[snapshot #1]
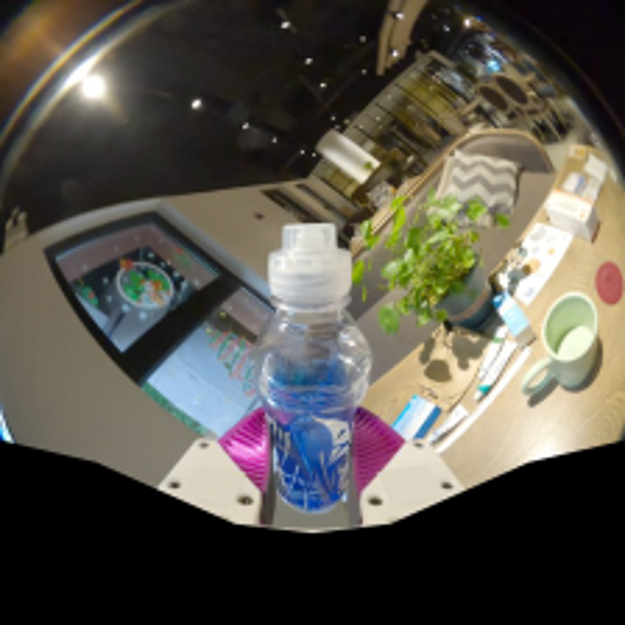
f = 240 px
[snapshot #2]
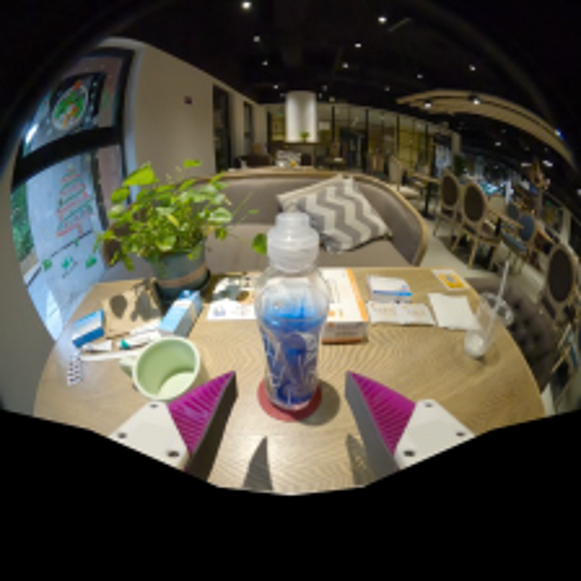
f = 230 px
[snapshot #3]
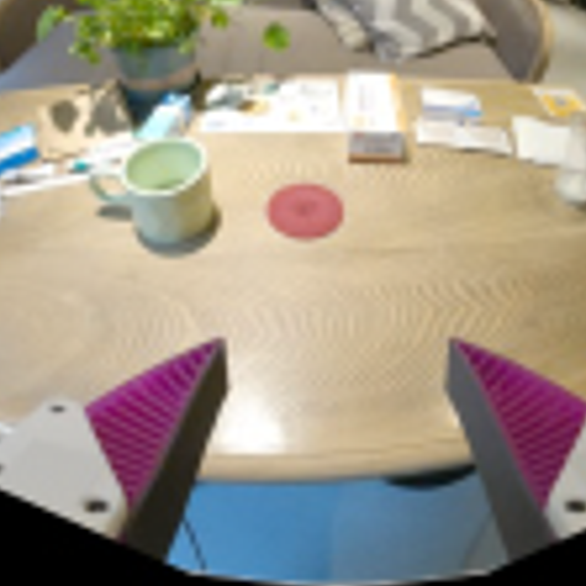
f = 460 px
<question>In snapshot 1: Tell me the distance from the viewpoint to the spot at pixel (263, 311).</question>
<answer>176 centimeters</answer>
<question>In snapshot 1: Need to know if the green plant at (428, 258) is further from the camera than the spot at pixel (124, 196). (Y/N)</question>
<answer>N</answer>
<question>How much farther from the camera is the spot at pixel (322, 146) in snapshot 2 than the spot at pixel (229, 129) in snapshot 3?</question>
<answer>418 centimeters</answer>
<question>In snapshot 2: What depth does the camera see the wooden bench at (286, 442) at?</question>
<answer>24 centimeters</answer>
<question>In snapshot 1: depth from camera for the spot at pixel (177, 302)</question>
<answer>126 centimeters</answer>
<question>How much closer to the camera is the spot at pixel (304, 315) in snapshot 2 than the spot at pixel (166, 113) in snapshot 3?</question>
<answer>42 centimeters</answer>
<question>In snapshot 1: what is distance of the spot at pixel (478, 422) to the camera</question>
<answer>28 centimeters</answer>
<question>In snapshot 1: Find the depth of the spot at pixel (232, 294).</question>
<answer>164 centimeters</answer>
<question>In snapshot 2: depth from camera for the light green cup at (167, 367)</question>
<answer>29 centimeters</answer>
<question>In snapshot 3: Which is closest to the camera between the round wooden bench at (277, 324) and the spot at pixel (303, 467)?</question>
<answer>The spot at pixel (303, 467)</answer>
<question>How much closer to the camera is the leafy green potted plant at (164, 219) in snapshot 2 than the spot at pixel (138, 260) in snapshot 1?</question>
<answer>88 centimeters</answer>
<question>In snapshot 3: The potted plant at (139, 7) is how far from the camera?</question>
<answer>51 centimeters</answer>
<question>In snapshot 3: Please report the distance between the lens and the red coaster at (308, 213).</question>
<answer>54 centimeters</answer>
